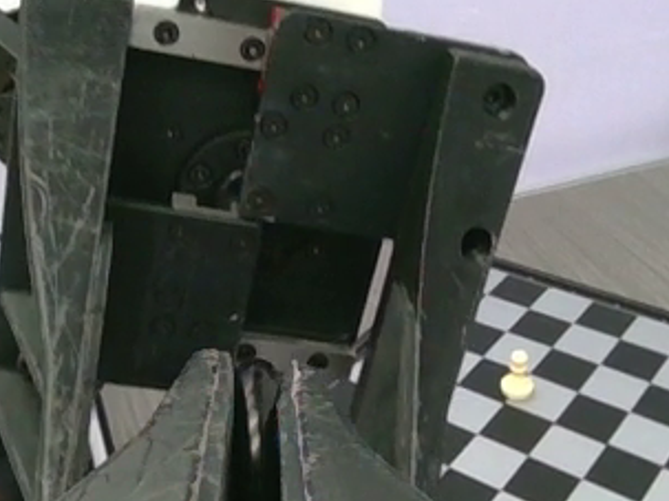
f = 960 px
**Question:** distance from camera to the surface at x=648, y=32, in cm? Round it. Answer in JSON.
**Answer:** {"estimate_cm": 97}

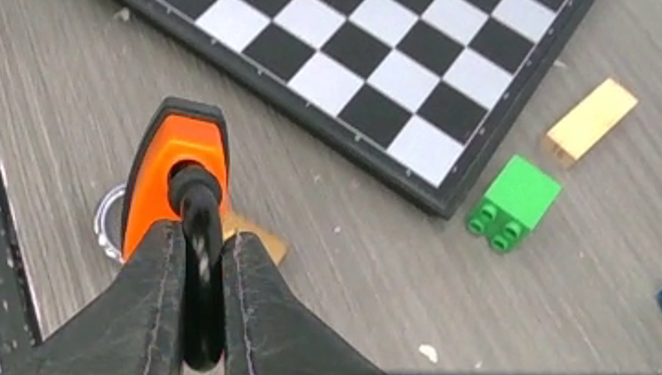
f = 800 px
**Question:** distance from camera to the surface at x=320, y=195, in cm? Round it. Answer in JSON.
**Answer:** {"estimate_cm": 47}

